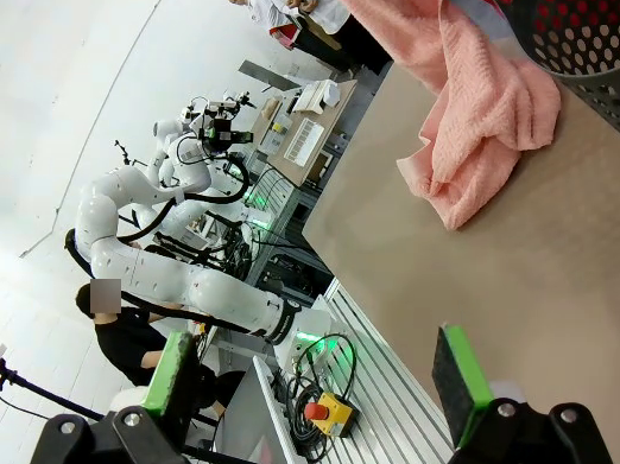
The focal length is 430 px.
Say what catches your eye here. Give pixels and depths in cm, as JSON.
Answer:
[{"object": "towel", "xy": [473, 107], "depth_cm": 53.7}]

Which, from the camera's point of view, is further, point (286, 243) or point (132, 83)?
point (132, 83)

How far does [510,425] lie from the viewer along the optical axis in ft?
0.293

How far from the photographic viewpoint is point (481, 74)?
524mm

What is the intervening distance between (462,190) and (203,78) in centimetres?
346.9

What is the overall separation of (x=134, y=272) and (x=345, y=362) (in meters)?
0.553

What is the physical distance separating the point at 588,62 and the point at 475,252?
30.8 centimetres

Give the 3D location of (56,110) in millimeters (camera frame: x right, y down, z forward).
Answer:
(-2302, -1093, 3339)

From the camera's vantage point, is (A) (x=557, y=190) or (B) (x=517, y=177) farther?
(B) (x=517, y=177)

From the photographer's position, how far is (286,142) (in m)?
2.440

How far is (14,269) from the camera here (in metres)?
3.231

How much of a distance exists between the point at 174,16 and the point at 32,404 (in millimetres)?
3210

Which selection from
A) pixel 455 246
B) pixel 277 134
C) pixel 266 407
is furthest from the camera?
pixel 277 134

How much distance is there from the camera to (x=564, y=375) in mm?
377

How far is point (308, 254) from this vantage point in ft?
7.032

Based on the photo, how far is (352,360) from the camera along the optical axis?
997mm

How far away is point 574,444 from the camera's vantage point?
78 millimetres

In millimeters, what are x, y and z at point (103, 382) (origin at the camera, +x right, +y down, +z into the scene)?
(-1464, 1086, 2710)
